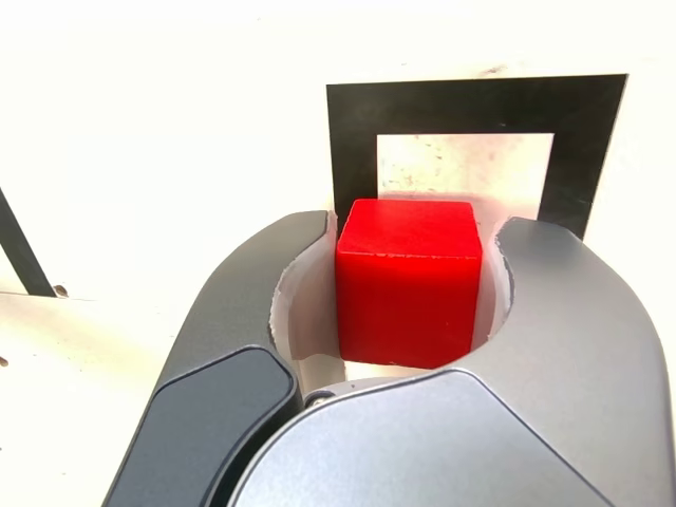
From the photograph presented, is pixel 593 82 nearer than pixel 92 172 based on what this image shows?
Yes

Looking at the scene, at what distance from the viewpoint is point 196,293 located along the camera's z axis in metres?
0.214

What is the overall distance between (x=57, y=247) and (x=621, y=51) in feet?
0.854

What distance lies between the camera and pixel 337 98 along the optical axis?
151 millimetres

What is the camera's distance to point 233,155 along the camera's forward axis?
17.1cm

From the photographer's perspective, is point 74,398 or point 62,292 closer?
point 62,292

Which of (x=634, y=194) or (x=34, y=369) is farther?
(x=34, y=369)

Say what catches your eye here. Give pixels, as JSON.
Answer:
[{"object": "red cube", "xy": [409, 285]}]

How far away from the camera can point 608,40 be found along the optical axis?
126mm

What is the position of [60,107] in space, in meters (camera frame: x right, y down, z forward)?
(-0.117, -0.063, 0.175)

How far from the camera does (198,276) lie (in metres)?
0.208

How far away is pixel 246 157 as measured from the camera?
0.557 feet

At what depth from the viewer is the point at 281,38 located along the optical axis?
14.4 centimetres

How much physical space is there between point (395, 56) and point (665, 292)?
141mm

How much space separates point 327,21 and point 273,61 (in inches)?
0.95

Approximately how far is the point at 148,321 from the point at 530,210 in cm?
20.4

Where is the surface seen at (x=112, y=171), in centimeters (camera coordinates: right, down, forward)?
(-10.1, -3.7, 18.6)

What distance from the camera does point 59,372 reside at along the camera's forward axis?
278 millimetres
